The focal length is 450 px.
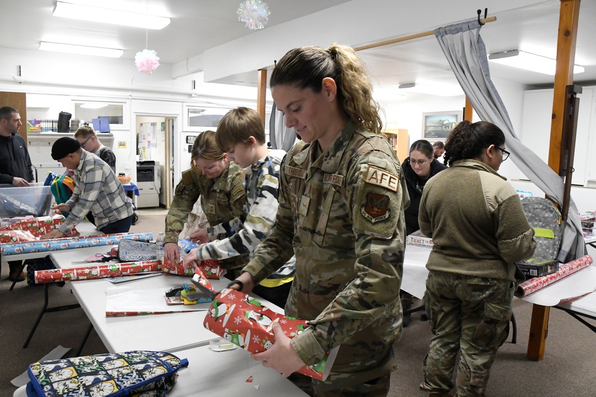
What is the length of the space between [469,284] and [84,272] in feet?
6.22

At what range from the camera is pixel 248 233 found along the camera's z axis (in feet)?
6.17

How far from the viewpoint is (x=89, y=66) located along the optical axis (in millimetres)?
9430

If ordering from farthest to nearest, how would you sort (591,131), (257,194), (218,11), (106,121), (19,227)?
(106,121), (591,131), (218,11), (19,227), (257,194)

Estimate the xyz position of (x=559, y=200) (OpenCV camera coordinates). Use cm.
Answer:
(180, 1, 310)

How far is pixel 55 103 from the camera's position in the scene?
905cm

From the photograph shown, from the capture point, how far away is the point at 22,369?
3.04 m

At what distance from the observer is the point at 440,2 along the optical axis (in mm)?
4094

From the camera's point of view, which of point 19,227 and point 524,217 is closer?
point 524,217

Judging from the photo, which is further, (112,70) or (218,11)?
(112,70)

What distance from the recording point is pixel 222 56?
775cm

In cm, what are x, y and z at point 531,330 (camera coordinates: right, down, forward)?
(175, 99, 339)

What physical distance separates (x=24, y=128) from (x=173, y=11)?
381cm

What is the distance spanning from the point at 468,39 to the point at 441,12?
0.73m

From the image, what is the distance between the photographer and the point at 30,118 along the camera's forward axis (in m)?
8.91

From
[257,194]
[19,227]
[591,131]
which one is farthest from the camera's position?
[591,131]

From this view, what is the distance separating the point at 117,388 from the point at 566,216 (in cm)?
308

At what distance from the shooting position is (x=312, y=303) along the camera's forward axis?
133 cm

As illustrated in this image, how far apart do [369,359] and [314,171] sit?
0.54 m

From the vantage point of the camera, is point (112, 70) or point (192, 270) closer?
point (192, 270)

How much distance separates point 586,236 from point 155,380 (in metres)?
4.30

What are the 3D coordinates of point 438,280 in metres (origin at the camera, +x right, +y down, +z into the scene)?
(0.74, 0.43, 2.38)

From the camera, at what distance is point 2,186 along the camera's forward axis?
476 centimetres
